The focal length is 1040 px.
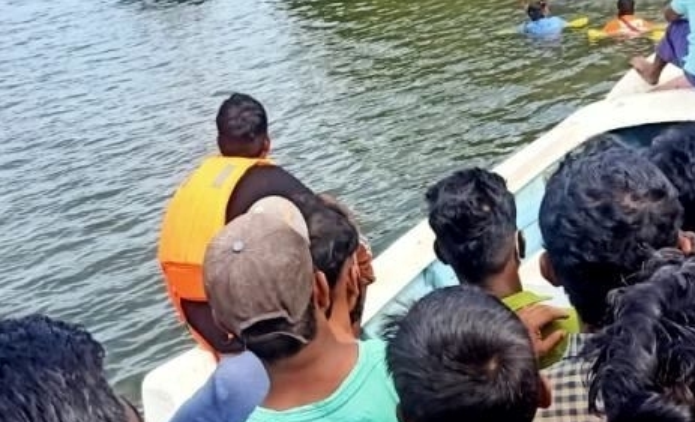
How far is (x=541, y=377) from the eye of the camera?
2000mm

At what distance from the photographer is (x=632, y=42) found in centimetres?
1088

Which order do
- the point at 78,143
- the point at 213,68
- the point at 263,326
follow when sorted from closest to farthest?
1. the point at 263,326
2. the point at 78,143
3. the point at 213,68

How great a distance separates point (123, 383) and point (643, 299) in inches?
198

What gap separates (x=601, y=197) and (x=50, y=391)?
1516 mm

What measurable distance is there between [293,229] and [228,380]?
0.75 metres

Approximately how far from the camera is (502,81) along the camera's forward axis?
10.5 meters

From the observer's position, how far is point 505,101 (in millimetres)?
9828

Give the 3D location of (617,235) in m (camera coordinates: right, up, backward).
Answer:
(0.62, -0.05, -2.43)

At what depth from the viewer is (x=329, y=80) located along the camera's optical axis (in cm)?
1180

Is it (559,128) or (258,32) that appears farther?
(258,32)

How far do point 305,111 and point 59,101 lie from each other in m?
3.85

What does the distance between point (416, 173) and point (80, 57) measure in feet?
27.7

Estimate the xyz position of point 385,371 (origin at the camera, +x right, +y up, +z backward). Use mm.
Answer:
(78, -335, -2222)

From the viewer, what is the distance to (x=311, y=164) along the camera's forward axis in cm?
915

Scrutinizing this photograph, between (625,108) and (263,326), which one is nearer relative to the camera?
(263,326)

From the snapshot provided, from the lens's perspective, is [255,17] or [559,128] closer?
[559,128]

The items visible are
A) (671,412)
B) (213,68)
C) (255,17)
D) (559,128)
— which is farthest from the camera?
(255,17)

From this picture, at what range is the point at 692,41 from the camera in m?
5.89

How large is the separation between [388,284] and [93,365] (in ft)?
9.83

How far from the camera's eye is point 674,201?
2.47m

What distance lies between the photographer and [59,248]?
8329 mm

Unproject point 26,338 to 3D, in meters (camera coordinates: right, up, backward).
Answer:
(-0.42, -0.16, -1.36)
